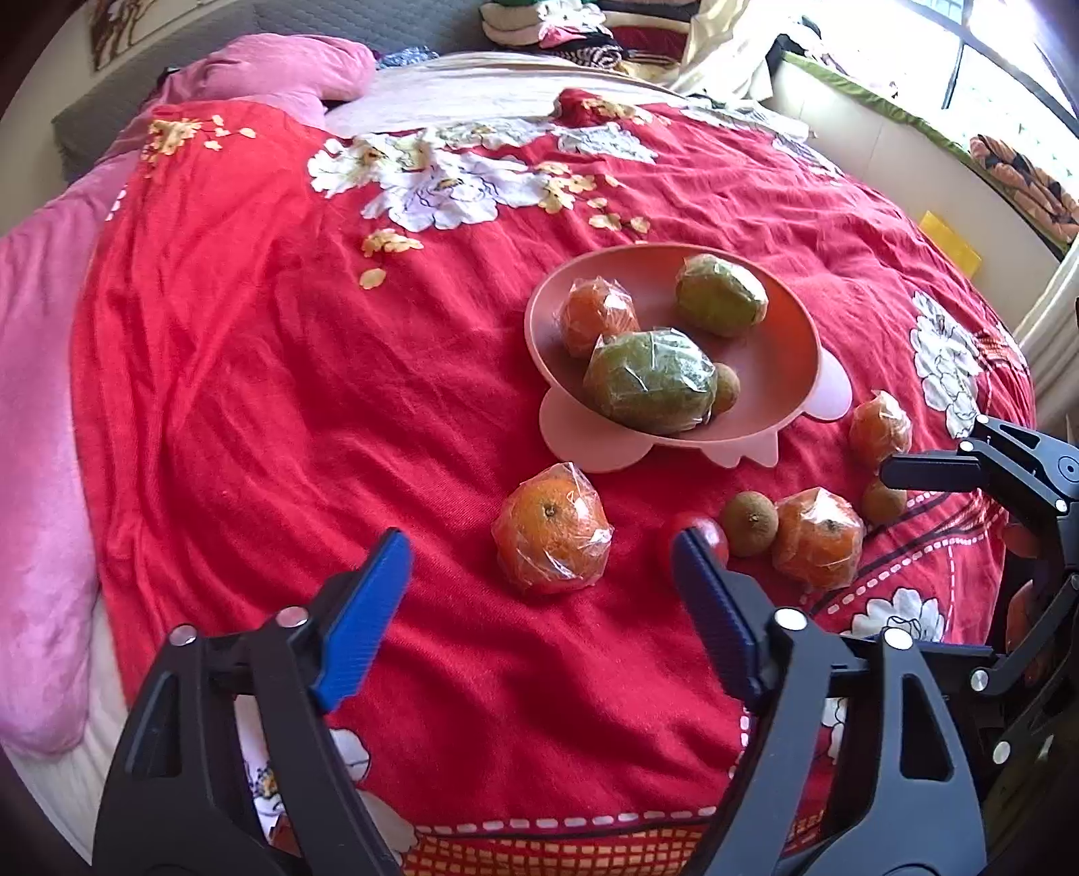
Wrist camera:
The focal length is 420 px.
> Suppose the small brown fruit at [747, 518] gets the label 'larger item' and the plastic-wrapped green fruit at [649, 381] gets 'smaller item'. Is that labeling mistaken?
yes
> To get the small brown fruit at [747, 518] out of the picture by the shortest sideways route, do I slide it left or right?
right
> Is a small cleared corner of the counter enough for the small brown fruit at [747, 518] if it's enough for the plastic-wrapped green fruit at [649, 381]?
yes
